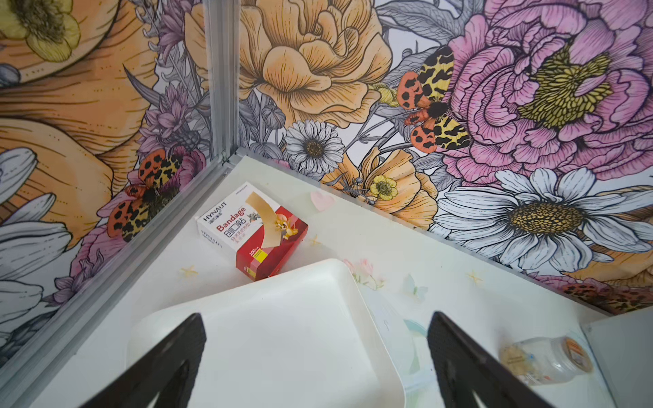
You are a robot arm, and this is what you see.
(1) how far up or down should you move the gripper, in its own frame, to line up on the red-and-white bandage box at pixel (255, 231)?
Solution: Down: 10.7 centimeters.
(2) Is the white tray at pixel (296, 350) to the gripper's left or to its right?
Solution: Left.
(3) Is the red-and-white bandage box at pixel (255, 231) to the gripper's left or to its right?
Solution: Left.
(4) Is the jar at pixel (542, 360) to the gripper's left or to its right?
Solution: Right.
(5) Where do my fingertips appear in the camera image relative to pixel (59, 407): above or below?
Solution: Above.
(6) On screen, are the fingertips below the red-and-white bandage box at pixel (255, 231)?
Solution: Yes.
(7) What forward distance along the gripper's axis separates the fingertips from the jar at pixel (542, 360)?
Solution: 12.3 centimeters.
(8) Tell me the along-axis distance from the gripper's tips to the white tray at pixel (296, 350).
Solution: 11.8 centimeters.
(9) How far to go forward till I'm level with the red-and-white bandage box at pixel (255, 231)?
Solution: 21.9 centimeters.
